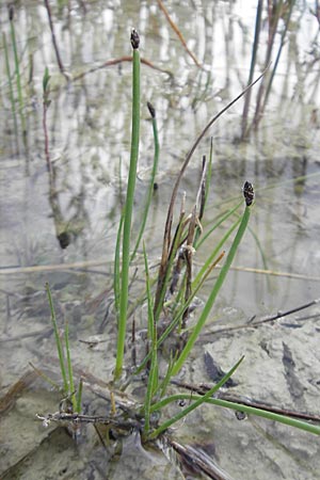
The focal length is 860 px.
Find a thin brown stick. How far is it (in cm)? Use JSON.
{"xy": [176, 191], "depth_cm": 28.6}
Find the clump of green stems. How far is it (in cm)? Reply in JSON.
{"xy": [65, 360], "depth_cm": 30.8}
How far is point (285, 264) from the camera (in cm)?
36.6
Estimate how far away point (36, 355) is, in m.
0.31
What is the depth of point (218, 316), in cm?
33.6
